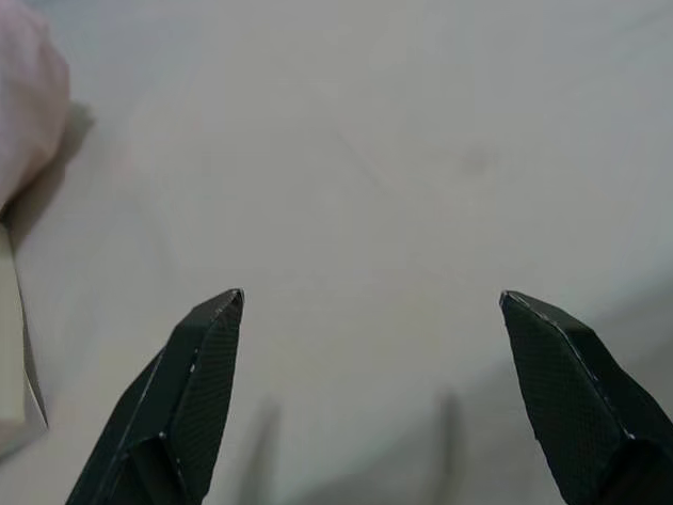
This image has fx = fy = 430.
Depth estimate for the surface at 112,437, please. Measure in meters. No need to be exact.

Maybe 0.07 m.

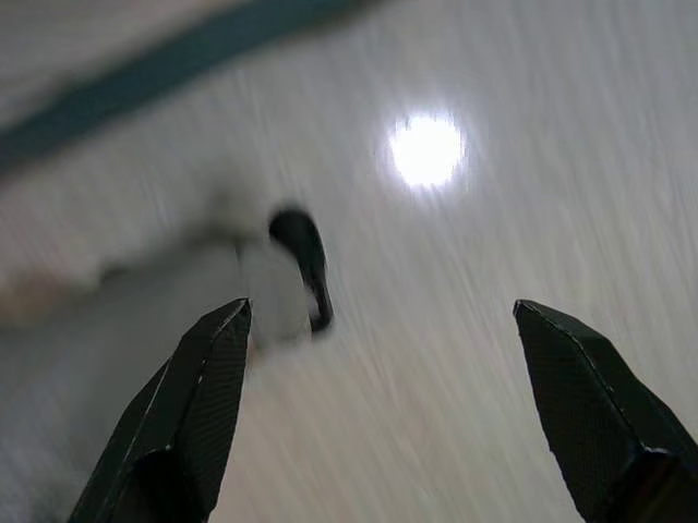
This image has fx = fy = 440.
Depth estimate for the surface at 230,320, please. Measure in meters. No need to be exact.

Maybe 0.10 m.

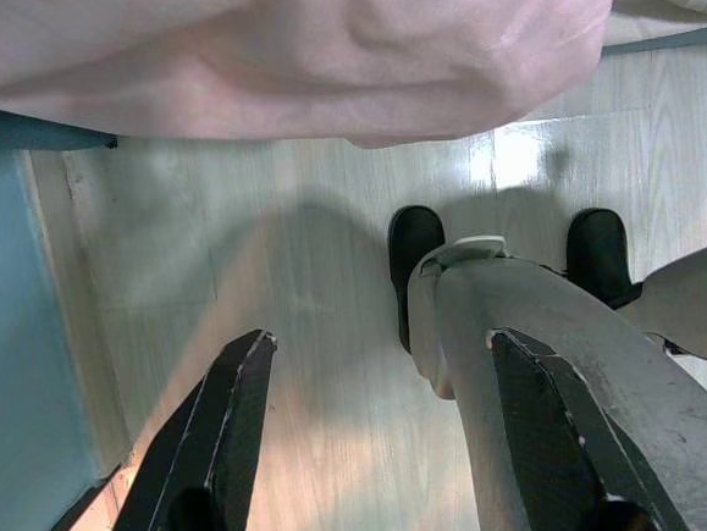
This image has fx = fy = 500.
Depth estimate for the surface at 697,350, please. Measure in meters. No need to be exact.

Maybe 0.36 m.

